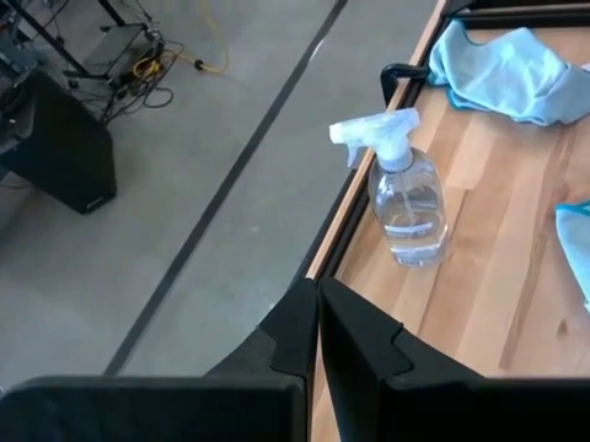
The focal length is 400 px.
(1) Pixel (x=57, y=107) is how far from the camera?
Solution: Pixel (x=57, y=107) sits about 2169 millimeters away.
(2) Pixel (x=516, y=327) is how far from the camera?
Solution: Pixel (x=516, y=327) sits about 466 millimeters away.
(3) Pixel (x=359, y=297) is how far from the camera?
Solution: Pixel (x=359, y=297) sits about 91 millimeters away.
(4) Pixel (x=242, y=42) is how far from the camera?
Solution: Pixel (x=242, y=42) sits about 2626 millimeters away.
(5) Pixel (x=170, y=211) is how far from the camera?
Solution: Pixel (x=170, y=211) sits about 2079 millimeters away.
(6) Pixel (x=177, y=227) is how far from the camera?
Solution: Pixel (x=177, y=227) sits about 2001 millimeters away.
